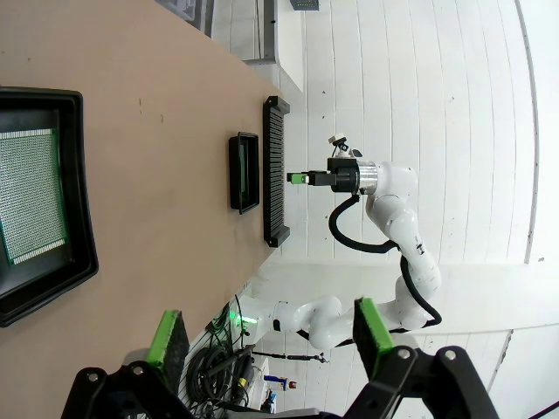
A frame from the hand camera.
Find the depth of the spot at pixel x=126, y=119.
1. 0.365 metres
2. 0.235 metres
1
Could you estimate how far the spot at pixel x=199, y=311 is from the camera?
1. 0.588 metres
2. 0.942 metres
1
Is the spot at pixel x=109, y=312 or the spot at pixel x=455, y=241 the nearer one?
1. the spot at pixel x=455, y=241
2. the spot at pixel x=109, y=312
2
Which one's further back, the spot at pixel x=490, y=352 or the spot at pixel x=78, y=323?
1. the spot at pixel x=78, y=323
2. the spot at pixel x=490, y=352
2
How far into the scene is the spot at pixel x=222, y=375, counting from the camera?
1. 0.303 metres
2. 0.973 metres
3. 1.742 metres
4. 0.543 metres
2
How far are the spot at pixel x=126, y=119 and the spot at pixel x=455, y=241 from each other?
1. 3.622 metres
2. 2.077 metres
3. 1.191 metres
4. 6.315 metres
2
